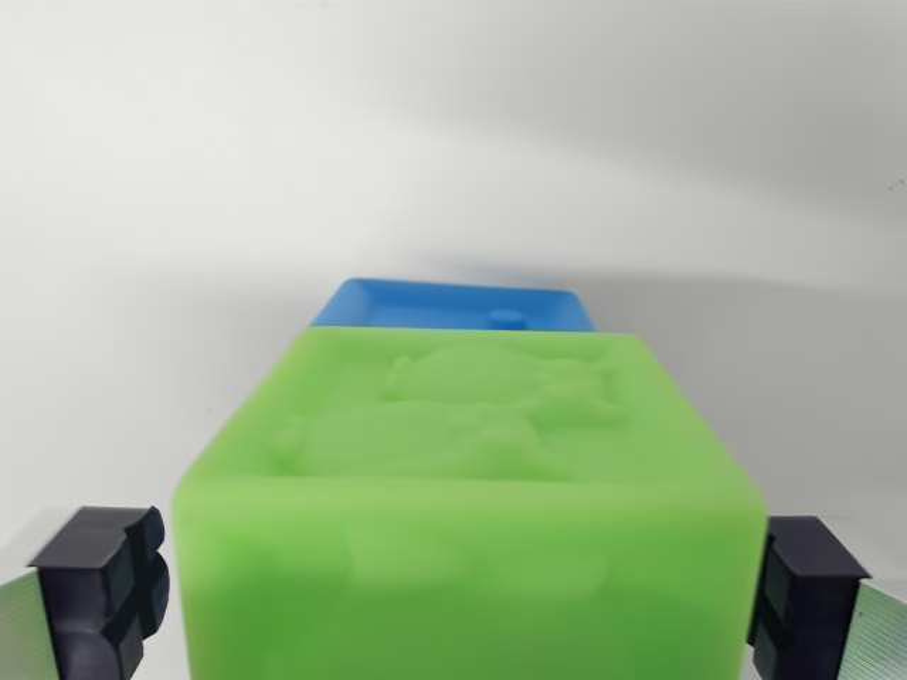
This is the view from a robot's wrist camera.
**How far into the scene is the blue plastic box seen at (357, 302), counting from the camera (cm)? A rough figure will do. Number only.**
15

